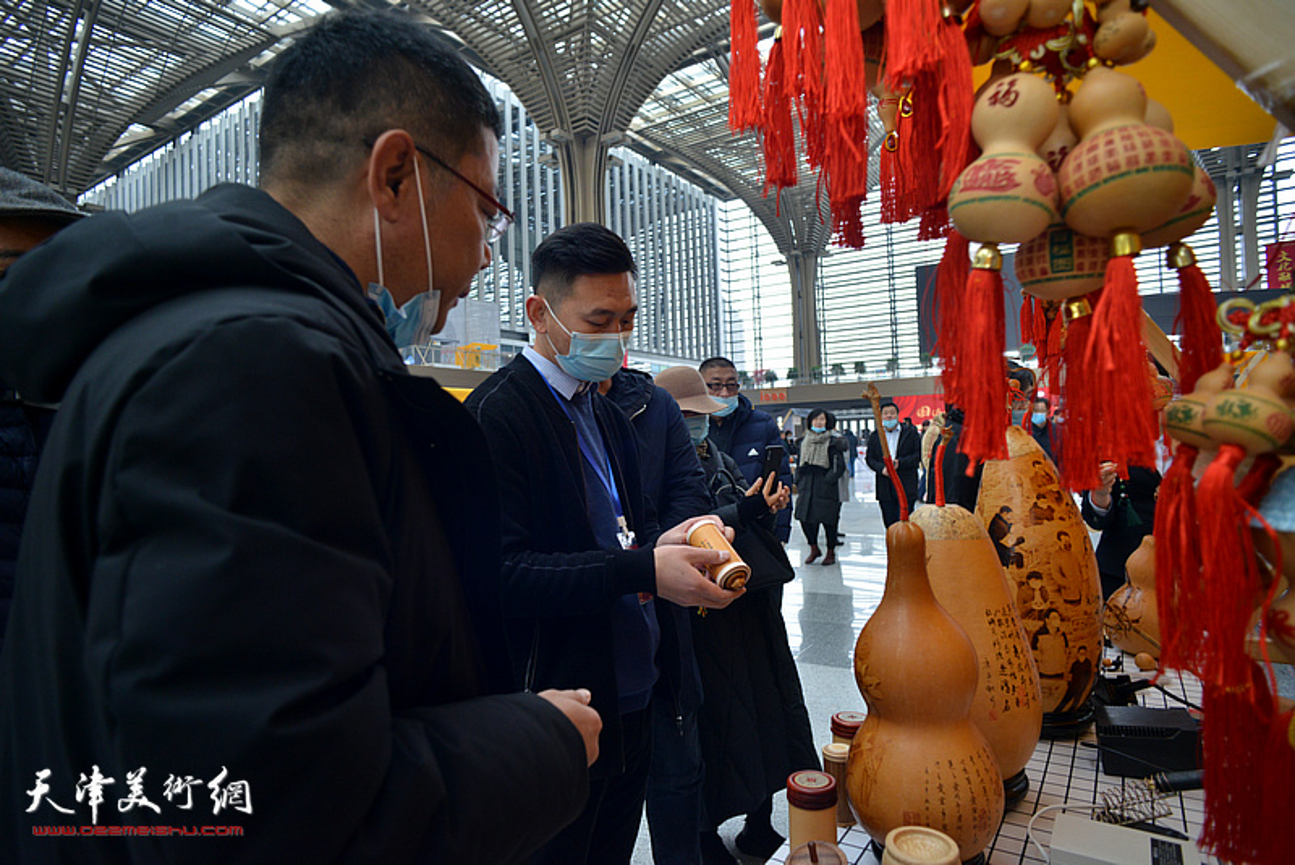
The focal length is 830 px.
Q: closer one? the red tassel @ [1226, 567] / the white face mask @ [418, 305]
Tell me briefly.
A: Should be the red tassel.
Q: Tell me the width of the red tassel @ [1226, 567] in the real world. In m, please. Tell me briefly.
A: 0.029 metres wide.
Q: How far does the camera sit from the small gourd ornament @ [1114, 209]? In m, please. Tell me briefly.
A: 0.464 metres from the camera.
